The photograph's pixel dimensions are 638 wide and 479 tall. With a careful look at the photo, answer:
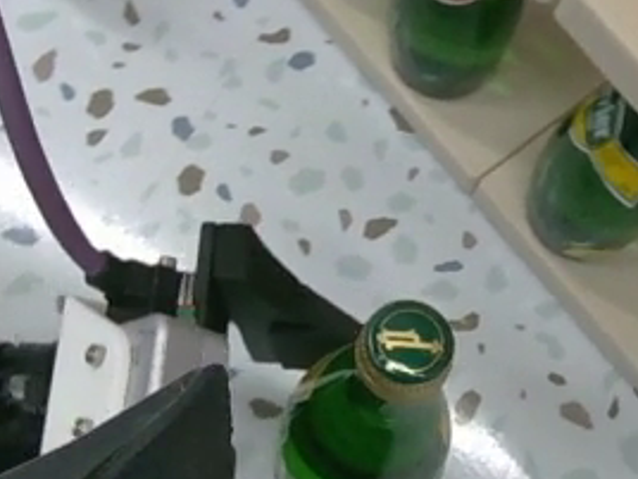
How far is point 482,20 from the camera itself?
0.45 meters

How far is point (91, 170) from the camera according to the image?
21.98 inches

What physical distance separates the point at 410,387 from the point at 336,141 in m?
0.32

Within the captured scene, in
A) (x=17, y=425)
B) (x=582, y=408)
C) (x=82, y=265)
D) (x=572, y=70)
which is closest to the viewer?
(x=82, y=265)

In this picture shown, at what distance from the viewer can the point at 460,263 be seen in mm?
535

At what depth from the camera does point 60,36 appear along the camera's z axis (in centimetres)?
58.4

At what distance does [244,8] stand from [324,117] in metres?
0.09

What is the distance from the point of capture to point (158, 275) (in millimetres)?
268

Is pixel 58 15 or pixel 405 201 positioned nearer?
pixel 405 201

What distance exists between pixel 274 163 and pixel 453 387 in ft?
0.54

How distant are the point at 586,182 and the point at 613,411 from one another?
0.512ft

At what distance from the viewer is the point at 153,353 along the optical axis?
0.25 m

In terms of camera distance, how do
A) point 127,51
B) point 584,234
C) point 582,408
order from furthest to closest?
point 127,51 → point 582,408 → point 584,234

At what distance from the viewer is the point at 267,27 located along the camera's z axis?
583mm

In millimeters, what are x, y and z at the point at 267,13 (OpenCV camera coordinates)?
(-29, -138, 586)

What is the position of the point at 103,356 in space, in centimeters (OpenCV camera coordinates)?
(-5.7, 3.1, 26.0)

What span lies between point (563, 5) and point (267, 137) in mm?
259

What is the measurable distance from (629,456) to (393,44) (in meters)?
0.26

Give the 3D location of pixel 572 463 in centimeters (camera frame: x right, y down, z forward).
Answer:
(13.9, 12.3, 49.9)

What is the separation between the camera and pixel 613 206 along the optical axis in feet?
1.38

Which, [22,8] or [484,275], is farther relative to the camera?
[22,8]

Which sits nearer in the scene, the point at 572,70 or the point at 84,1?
the point at 572,70

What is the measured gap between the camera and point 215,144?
561 millimetres
